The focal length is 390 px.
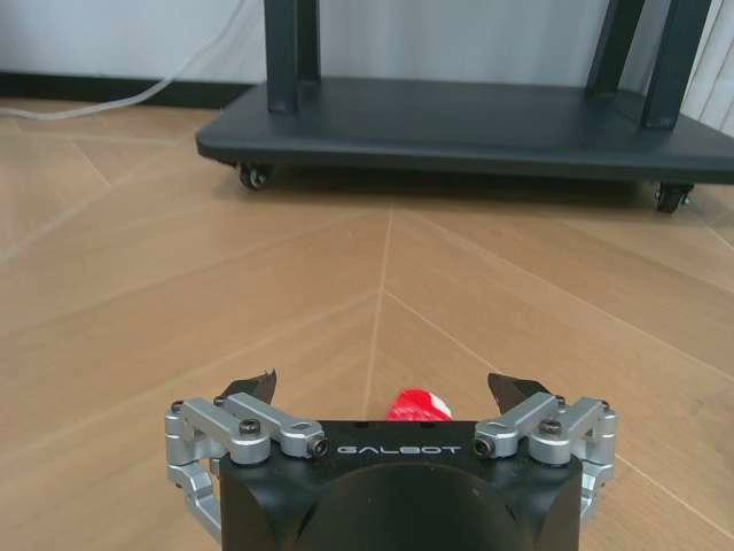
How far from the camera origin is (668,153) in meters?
0.410

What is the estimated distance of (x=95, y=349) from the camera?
26.3 cm

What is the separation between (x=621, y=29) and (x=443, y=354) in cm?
57.2

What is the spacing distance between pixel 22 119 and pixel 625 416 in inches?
35.58

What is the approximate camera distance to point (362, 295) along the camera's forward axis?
0.319 metres

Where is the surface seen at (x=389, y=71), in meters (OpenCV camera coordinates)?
(0.046, -0.346, 0.671)

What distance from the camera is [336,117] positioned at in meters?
0.466

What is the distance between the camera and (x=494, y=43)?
63.2 centimetres

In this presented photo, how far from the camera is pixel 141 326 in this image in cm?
28.0

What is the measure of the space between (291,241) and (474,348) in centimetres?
19.4

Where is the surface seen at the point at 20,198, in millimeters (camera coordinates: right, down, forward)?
(-378, -83, 429)

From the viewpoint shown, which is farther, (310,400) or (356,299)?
(356,299)

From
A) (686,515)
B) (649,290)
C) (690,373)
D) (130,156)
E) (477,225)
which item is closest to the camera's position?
(686,515)

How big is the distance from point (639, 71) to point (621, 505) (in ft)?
2.125

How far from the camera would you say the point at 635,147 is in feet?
1.382

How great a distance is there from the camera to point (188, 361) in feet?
0.851

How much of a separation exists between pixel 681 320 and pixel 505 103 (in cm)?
35.7

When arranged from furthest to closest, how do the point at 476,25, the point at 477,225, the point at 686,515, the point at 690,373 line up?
the point at 476,25 > the point at 477,225 > the point at 690,373 > the point at 686,515

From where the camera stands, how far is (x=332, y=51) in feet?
2.176

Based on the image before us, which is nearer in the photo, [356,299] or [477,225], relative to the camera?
[356,299]

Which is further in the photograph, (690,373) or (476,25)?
(476,25)

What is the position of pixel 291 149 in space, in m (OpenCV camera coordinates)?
(-0.074, -0.129, 0.409)

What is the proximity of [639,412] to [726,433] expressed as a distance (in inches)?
1.94
